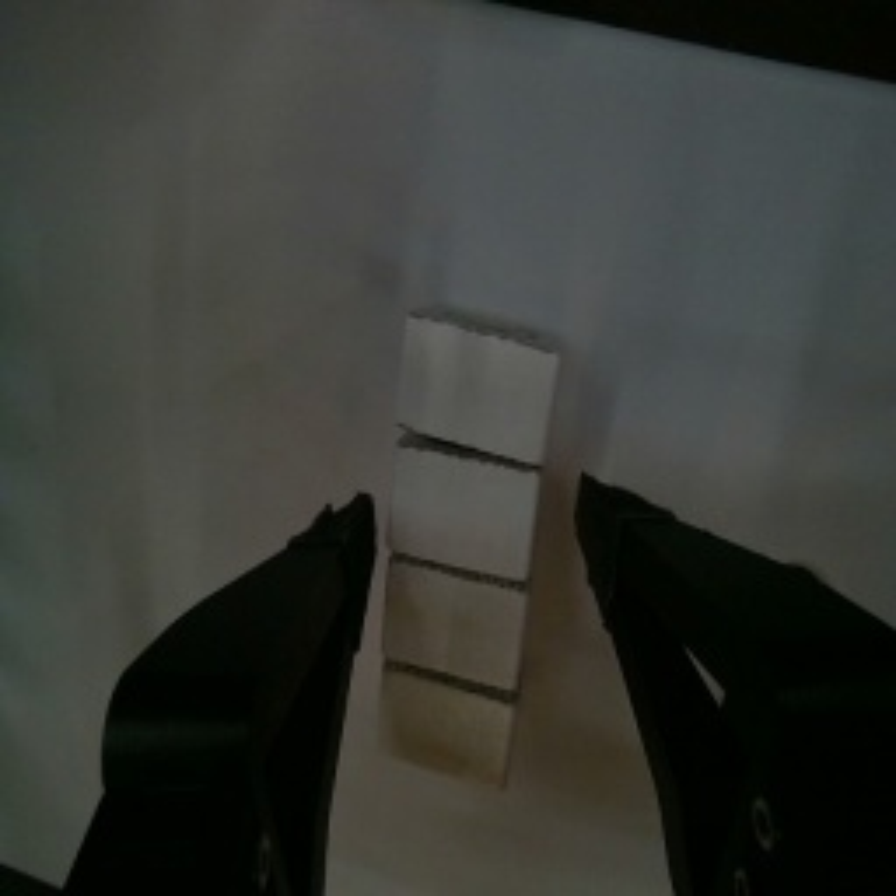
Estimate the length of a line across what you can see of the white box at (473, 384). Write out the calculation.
Real span ~ 3.7 cm
Opposite edges: (402, 365), (551, 405)
Span in the image = sqrt((551 - 402)**2 + (405 - 365)**2) = 154 px
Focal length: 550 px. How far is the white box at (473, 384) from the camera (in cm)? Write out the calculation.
Distance = focal length * real span / span in the image = 550 * 3.7 / 154 = 13.2 cm
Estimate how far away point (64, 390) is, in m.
0.190
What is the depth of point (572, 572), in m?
0.164
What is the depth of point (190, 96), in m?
0.165
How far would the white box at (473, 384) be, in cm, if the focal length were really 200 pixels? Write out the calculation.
Distance = focal length * real span / span in the image = 200 * 3.7 / 154 = 4.8 cm
